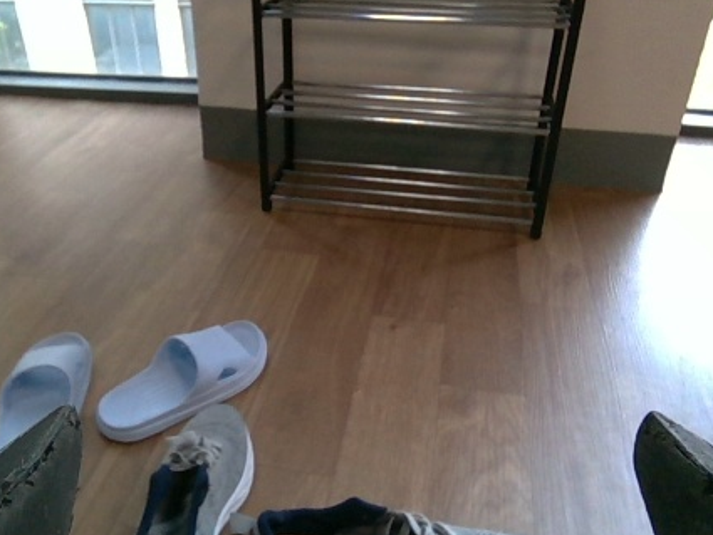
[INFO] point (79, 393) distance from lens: 813mm.
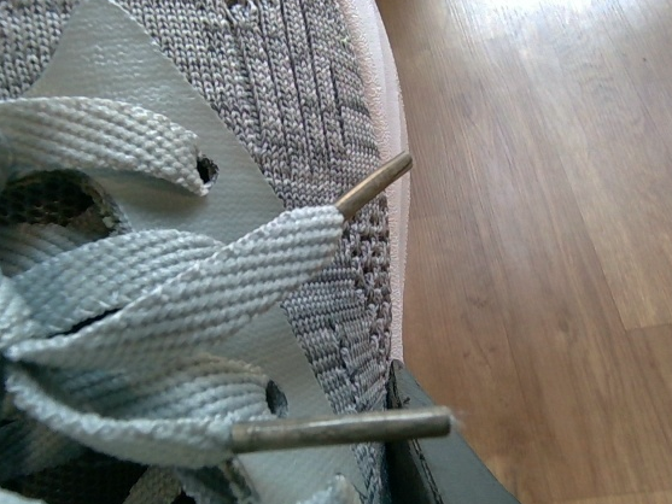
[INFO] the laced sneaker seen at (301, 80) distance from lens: 95mm.
